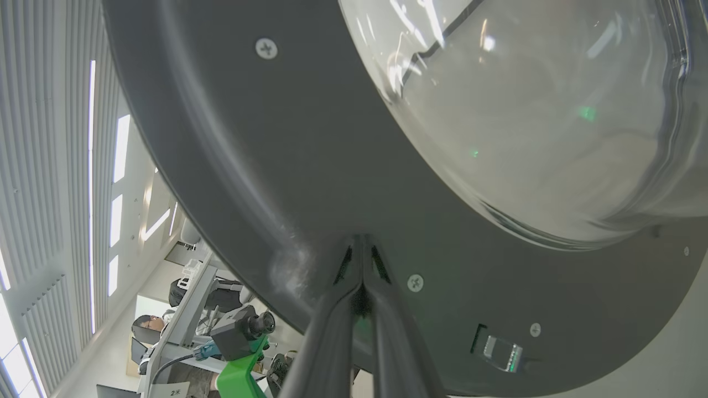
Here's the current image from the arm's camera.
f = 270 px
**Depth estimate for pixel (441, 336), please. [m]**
0.126

